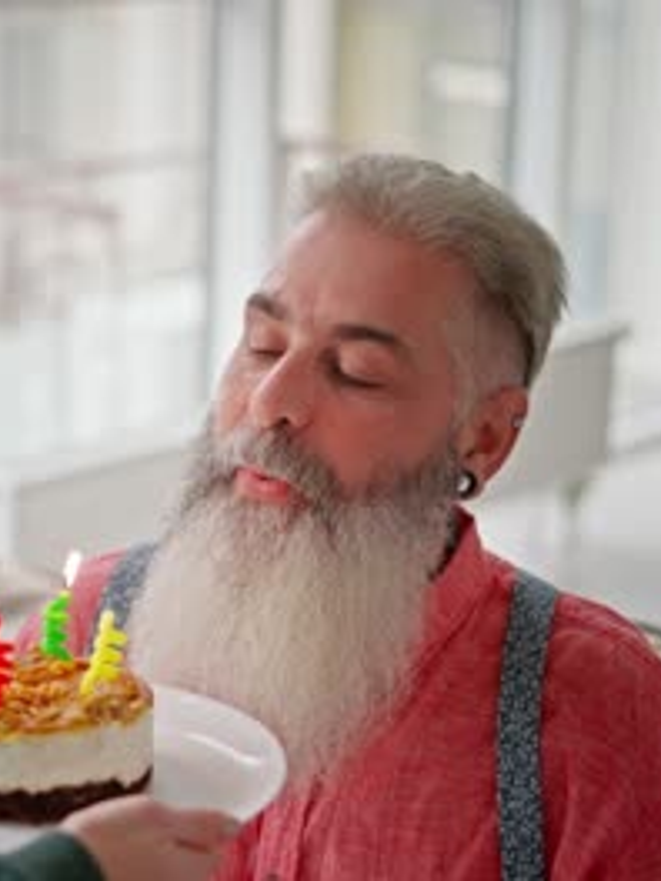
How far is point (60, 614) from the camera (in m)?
1.661
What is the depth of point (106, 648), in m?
1.572
